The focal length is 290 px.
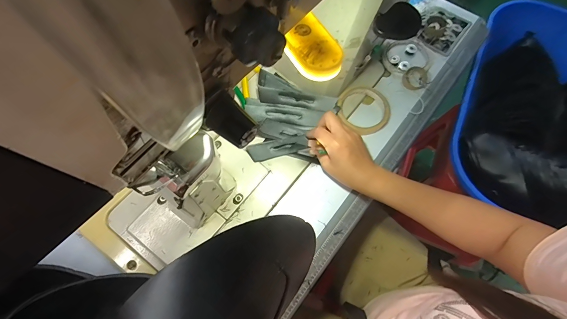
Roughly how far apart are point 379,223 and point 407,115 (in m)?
0.215

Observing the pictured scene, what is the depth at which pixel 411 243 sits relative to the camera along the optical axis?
21.73 inches

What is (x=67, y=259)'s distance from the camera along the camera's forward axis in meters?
0.436

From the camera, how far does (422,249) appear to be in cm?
55.4

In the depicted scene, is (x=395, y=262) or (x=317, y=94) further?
(x=395, y=262)

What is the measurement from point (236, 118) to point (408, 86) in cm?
45.7

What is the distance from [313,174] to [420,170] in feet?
3.051

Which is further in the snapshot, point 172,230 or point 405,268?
point 405,268

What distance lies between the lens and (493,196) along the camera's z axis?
561 mm

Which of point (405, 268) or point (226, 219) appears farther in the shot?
point (405, 268)

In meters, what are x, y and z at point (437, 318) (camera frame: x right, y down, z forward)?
(0.149, 0.153, 0.278)

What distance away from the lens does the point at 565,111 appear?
2.103 feet

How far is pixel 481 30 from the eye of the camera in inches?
22.99

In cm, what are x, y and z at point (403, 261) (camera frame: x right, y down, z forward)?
(22.3, 18.9, 53.5)

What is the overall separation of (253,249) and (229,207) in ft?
0.453

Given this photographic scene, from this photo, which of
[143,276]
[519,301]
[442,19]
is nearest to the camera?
[519,301]

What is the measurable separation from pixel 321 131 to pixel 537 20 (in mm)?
708

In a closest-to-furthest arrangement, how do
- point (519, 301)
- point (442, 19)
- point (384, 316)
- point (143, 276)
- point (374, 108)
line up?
point (519, 301) → point (143, 276) → point (384, 316) → point (374, 108) → point (442, 19)

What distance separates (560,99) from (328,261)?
679 millimetres

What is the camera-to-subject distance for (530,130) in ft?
1.989

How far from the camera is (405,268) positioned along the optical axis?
0.531m

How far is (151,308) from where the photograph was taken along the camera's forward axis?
0.239m

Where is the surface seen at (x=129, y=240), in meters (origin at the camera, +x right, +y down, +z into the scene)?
(-0.219, 0.116, 0.428)
